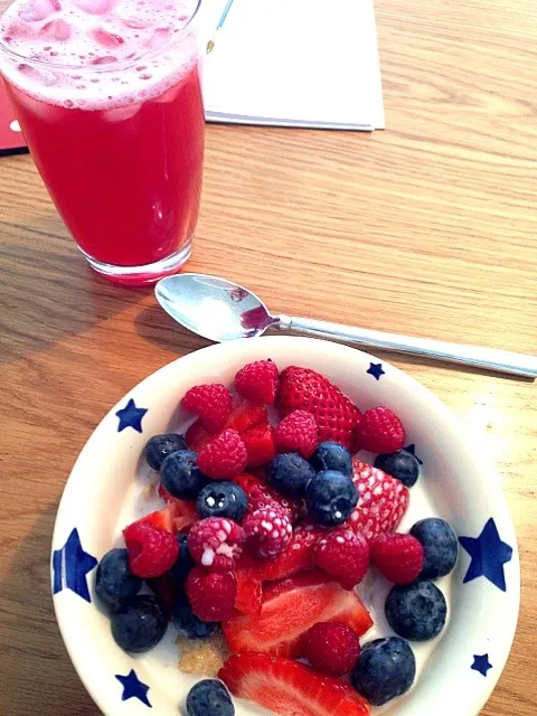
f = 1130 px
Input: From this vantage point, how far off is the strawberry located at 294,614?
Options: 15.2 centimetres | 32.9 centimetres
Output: 32.9 centimetres
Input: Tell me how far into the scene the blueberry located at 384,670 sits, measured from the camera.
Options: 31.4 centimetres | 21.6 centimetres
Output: 31.4 centimetres
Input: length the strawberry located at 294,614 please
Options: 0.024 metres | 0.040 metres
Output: 0.040 metres
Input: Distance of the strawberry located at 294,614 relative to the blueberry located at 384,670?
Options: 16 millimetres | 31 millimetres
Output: 31 millimetres
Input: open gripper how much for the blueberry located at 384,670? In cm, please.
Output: 1.7 centimetres
